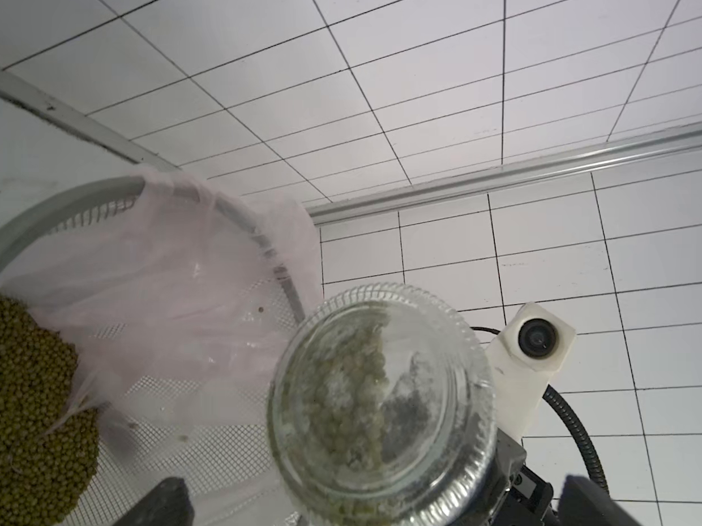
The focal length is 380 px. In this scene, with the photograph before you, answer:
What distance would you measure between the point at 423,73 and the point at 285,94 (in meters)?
0.155

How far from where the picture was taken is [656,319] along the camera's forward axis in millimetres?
540

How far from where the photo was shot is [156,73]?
1.312 feet

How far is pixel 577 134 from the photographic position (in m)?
0.561

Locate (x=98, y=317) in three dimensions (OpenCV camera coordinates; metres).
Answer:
(-0.183, 0.038, 0.285)

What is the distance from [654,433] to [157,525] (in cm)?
65.6

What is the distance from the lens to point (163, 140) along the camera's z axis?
502mm

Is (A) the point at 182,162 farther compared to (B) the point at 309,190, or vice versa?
(B) the point at 309,190

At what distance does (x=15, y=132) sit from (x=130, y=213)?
0.329m

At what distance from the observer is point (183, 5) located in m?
0.333

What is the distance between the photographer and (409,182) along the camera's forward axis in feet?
2.191

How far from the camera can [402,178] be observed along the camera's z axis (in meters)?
0.649

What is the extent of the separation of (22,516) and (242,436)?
159mm

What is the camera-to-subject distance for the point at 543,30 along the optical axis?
37.9 cm

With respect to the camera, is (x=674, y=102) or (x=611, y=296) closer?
(x=674, y=102)

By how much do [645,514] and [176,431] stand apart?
1.992ft

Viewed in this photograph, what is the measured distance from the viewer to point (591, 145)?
59.2 centimetres

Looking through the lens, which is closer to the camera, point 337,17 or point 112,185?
point 112,185

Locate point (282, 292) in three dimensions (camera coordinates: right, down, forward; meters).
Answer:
(-0.047, 0.020, 0.270)

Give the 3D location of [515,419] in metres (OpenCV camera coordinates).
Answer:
(0.095, 0.085, 0.215)

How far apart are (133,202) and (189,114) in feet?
1.114

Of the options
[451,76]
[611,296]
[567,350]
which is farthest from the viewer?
[611,296]

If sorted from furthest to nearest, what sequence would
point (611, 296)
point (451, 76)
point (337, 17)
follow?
point (611, 296) → point (451, 76) → point (337, 17)
